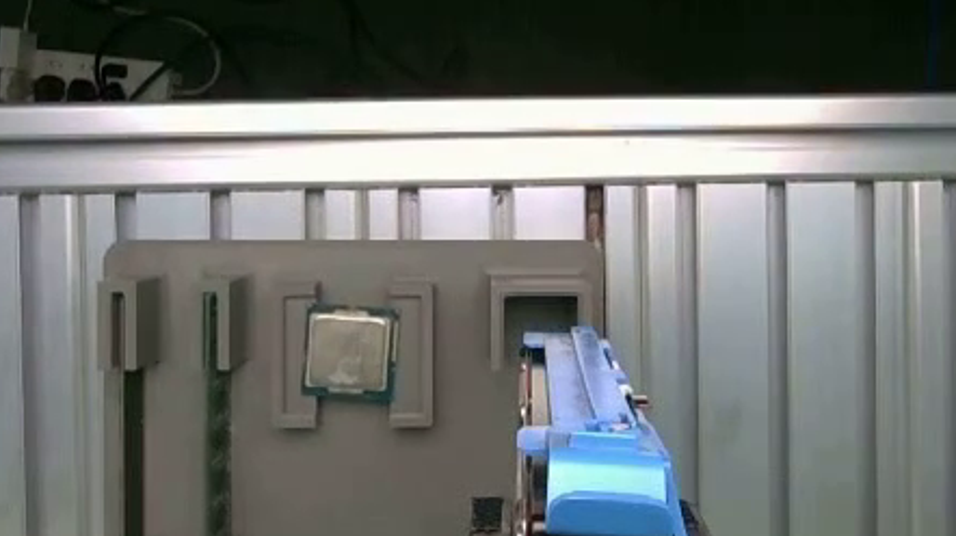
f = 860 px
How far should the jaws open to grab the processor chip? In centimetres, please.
3.4 centimeters.
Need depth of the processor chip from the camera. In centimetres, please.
34.3 centimeters.
